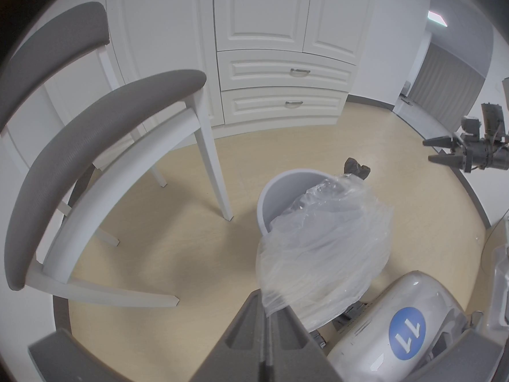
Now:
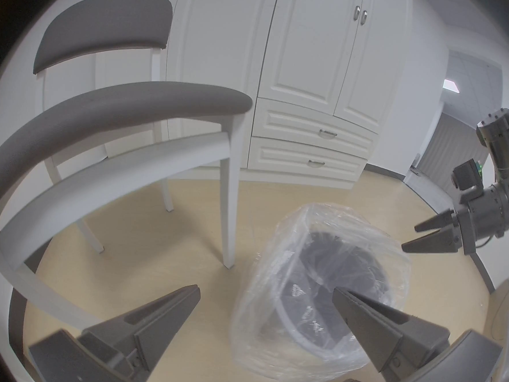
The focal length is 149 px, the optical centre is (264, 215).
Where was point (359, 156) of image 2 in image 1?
[339, 90]
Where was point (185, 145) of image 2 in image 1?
[161, 132]
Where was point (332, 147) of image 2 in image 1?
[307, 85]
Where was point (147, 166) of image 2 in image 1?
[139, 160]
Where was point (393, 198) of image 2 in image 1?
[382, 128]
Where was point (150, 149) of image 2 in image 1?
[136, 147]
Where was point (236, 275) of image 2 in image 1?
[237, 224]
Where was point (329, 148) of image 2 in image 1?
[304, 86]
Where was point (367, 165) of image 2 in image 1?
[349, 96]
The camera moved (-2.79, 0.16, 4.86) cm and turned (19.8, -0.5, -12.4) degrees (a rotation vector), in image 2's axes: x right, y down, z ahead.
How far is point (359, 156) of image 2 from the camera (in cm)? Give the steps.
Match in image 1: (339, 90)
Lens distortion: too large to triangulate
Estimated depth ≈ 82.5 cm
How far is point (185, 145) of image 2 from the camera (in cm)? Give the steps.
Match in image 1: (161, 132)
Lens distortion: too large to triangulate
Estimated depth ≈ 14.9 cm
